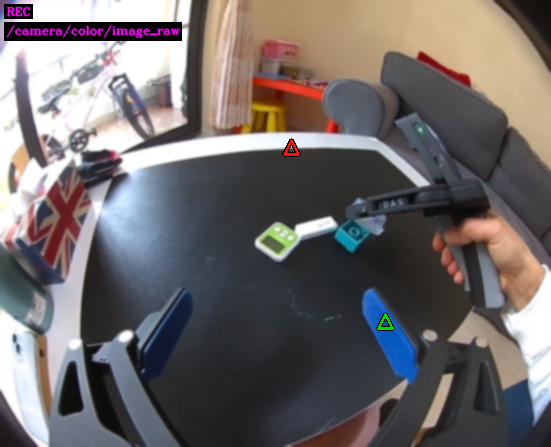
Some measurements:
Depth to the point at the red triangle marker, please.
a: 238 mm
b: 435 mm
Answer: b
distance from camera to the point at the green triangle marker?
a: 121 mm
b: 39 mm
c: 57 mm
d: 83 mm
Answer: d
